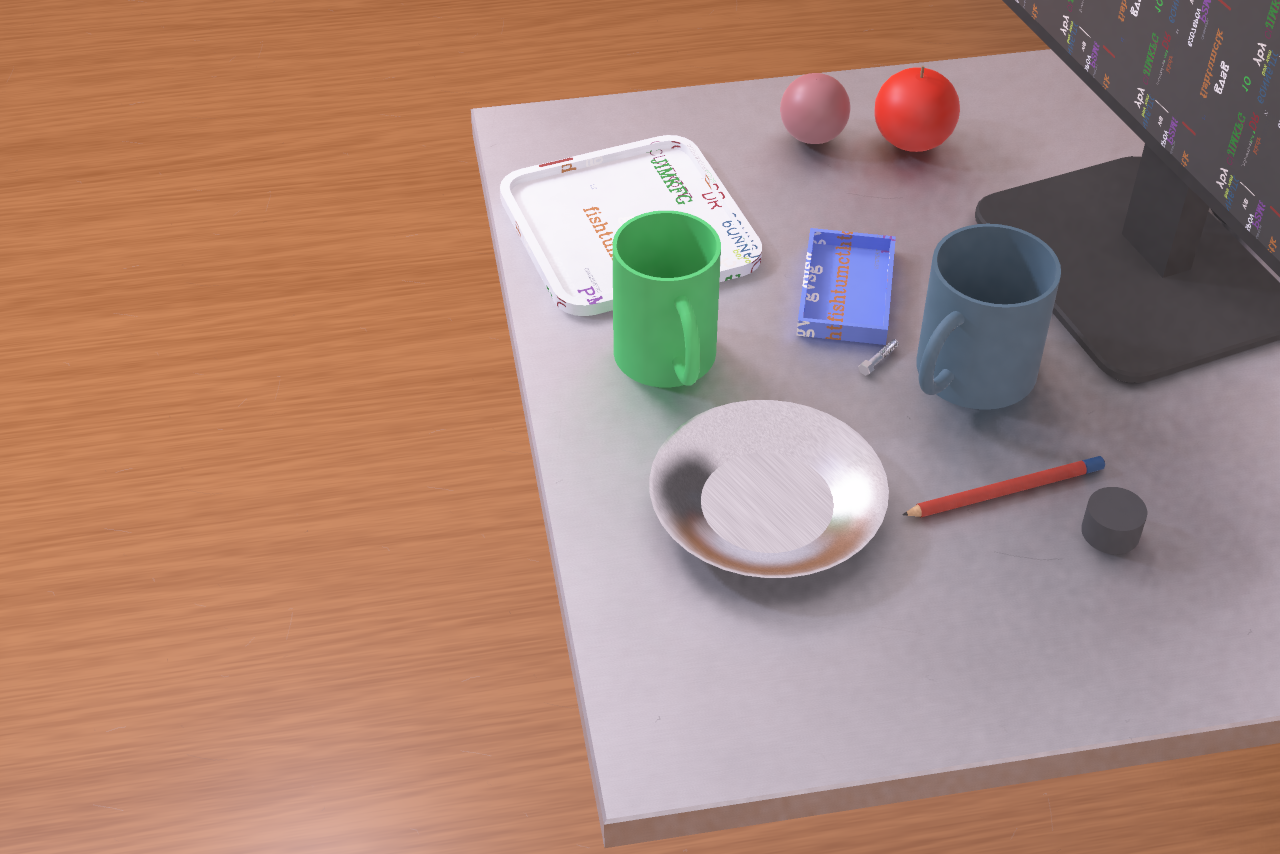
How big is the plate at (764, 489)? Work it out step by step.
Real size ≈ 15.6 cm
Edge pixels: (650, 489), (888, 489)
Size in pixels = 888 − 650 = 238 px
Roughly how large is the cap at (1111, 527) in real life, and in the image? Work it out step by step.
Real size ≈ 4.3 cm
Edge pixels: (1103, 551), (1124, 489)
Size in pixels = √((1124 − 1103)² + (551 − 489)²) = 65 px
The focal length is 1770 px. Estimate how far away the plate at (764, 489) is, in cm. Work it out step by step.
Distance from the camera = focal length × real size ÷ size in pixels = 1770 × 15.6 ÷ 238 = 116.0 cm
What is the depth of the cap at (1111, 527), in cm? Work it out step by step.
Distance from the camera = focal length × real size ÷ size in pixels = 1770 × 4.3 ÷ 65 = 117.1 cm
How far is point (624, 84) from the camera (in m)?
2.756
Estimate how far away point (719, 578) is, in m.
1.129
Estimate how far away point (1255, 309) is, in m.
1.292
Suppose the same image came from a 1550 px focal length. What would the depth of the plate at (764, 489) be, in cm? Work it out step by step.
Distance from the camera = focal length × real size ÷ size in pixels = 1550 × 15.6 ÷ 238 = 101.6 cm
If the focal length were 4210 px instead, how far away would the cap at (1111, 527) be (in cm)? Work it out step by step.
Distance from the camera = focal length × real size ÷ size in pixels = 4210 × 4.3 ÷ 65 = 278.5 cm
